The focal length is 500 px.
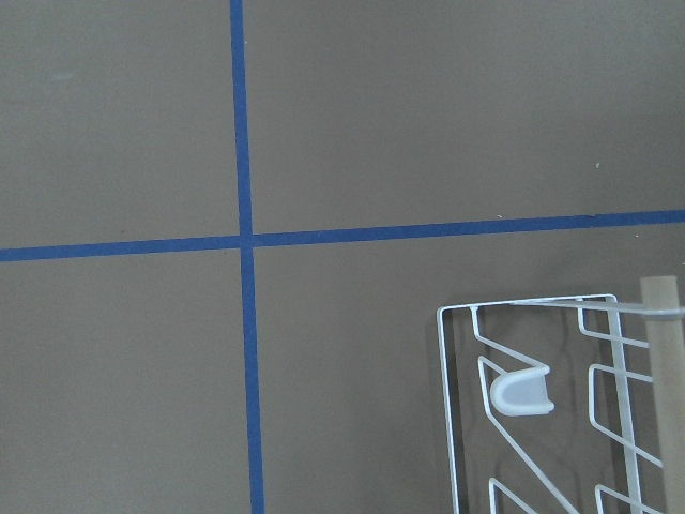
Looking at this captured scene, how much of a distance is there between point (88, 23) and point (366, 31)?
23.1 centimetres

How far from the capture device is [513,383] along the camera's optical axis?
221 mm

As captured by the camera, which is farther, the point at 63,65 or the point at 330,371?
the point at 63,65

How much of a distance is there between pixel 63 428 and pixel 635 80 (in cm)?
52.8

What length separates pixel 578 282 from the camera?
0.383m

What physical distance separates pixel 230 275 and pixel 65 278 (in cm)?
13.2

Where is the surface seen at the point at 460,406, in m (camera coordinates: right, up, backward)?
(0.090, -0.112, -0.377)

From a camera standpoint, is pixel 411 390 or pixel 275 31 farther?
pixel 275 31

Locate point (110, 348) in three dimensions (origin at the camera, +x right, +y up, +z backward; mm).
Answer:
(-182, -70, -390)

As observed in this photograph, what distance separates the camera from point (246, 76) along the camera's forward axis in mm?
404

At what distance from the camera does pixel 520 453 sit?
0.370 metres

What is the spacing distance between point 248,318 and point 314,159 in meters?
0.137

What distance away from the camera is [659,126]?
1.283 feet

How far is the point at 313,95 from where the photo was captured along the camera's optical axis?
0.401 m

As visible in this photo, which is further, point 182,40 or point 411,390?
point 182,40

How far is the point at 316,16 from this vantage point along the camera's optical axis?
16.00 inches

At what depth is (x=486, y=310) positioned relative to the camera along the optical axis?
0.382 m

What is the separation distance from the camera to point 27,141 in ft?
1.330

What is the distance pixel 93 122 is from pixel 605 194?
1.355 ft

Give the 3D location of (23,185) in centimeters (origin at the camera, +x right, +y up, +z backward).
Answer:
(-26.0, 6.0, -40.3)

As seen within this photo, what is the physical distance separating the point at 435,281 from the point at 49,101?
1.136 ft
